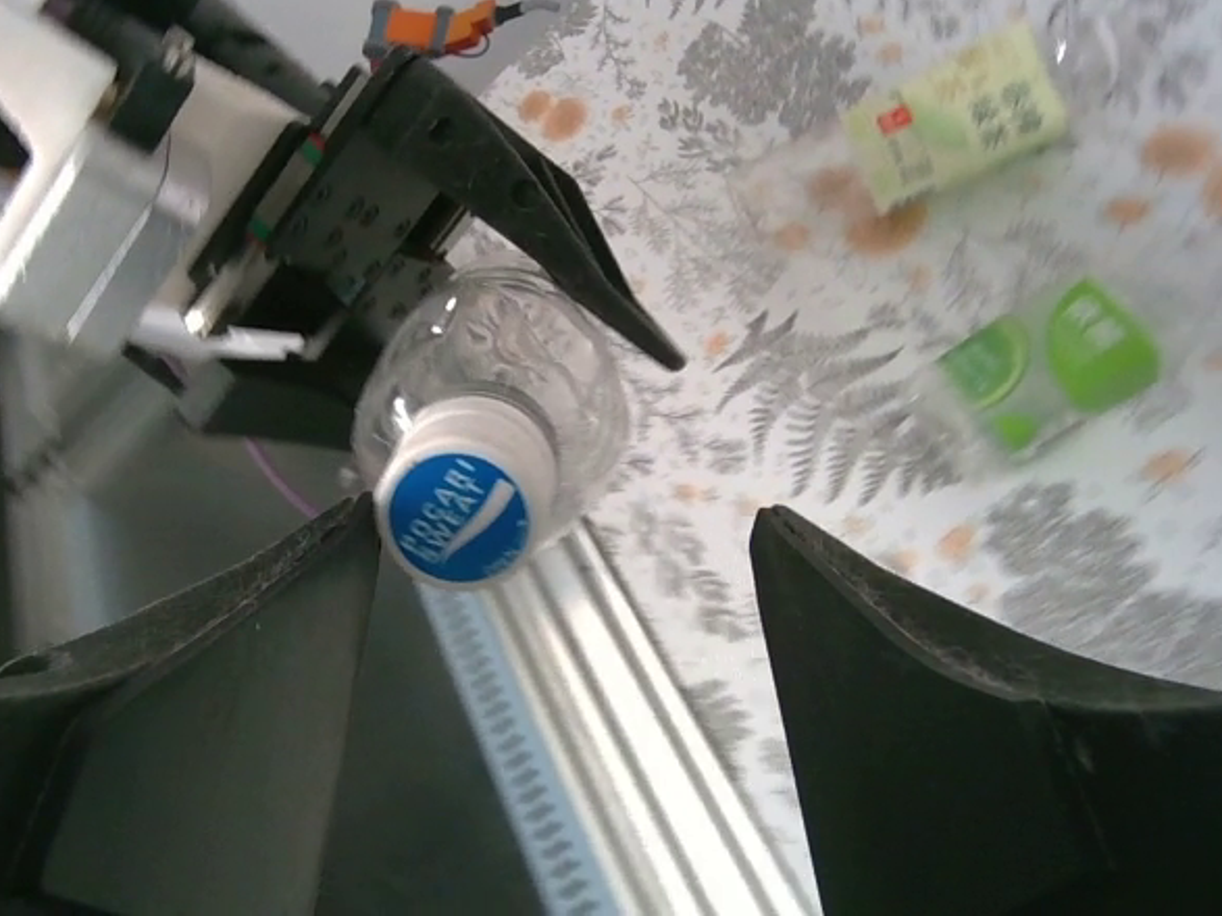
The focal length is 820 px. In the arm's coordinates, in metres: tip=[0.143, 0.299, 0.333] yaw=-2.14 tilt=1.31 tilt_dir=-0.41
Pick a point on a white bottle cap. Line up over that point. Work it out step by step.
White bottle cap: at (456, 513)
Going straight down, the gripper lands at: (564, 518)
Offset right in the picture ≈ -0.011 m
Offset up in the picture ≈ -0.002 m
Picture right, in the arm's axes = (cos(yaw), sin(yaw)) = (cos(-2.14), sin(-2.14)) = (-0.539, -0.842)
Picture up, in the arm's axes = (-sin(yaw), cos(yaw)) = (0.842, -0.539)
Move = offset right × picture right + offset up × picture up = -0.011 × (-0.539, -0.842) + (-0.002) × (0.842, -0.539) = (0.004, 0.010) m
New position = tip + move = (0.143, 0.299) + (0.004, 0.010) = (0.147, 0.309) m
Length of the move = √(0.004² + 0.010²) = 0.011 m
Already lined up (within 0.02 m)? 0.011 < 0.02, so yes
